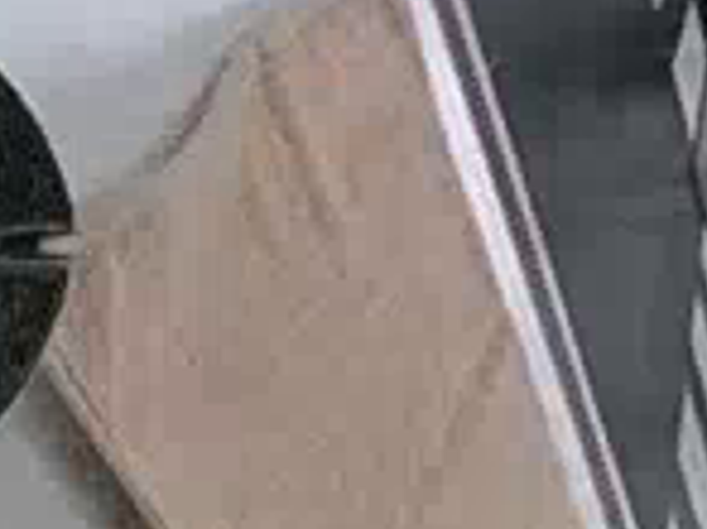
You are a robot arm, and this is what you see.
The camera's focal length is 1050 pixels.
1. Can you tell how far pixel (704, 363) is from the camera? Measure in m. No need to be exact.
5.62 m.
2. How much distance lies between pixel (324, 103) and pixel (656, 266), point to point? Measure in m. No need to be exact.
4.87 m.
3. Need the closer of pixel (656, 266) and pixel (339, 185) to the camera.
Pixel (339, 185).
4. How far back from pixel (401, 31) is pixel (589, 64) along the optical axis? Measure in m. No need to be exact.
4.04 m.
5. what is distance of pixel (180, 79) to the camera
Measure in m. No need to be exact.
0.37 m.
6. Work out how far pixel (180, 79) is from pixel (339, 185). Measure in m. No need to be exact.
0.09 m.
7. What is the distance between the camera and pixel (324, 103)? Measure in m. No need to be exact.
0.43 m.
